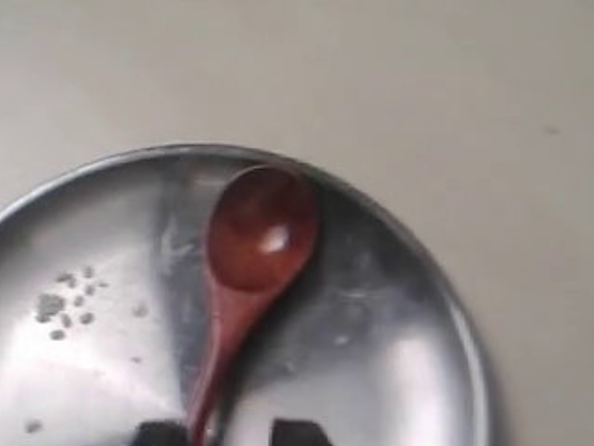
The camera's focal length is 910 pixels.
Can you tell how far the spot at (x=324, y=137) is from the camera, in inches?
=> 14.3 inches or so.
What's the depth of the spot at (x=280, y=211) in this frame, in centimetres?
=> Looks like 32.9 centimetres.
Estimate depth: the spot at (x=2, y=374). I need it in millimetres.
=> 308 millimetres or so.
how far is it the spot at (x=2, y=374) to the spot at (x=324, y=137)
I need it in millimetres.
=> 152 millimetres or so.
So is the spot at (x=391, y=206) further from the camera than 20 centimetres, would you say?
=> yes
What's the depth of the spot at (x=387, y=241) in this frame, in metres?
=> The camera is 0.326 metres from the spot at (x=387, y=241).
